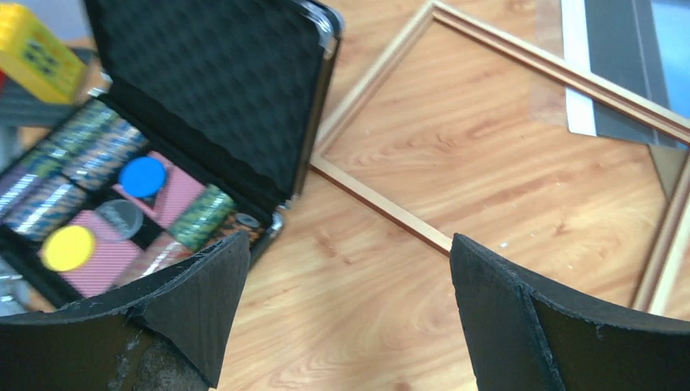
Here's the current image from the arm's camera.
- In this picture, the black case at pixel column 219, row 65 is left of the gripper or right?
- Left.
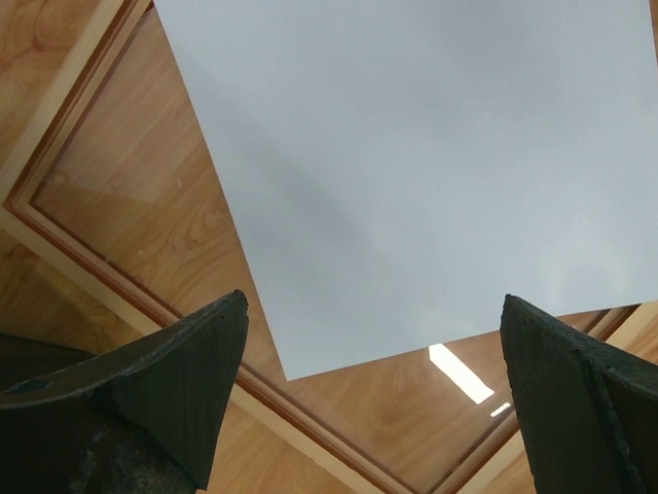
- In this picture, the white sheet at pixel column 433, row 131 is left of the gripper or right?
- Right.
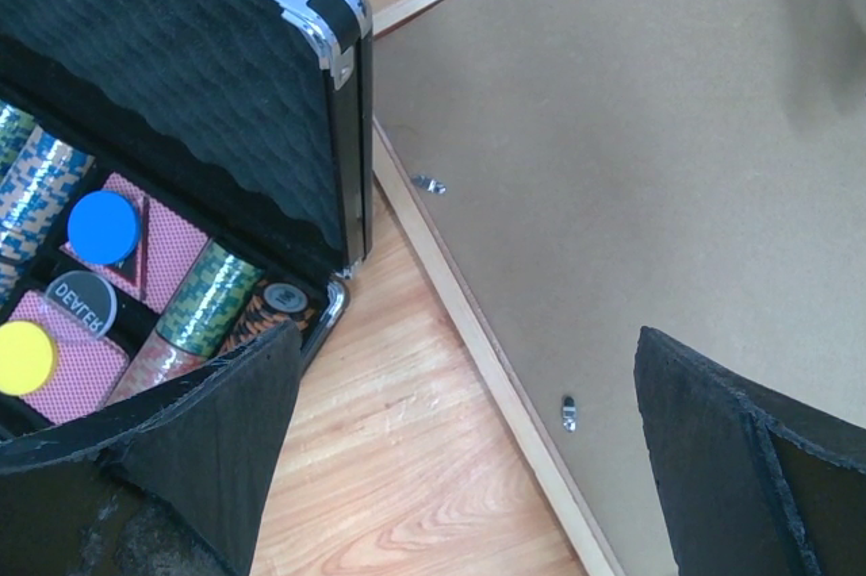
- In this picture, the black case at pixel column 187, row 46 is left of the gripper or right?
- Left.
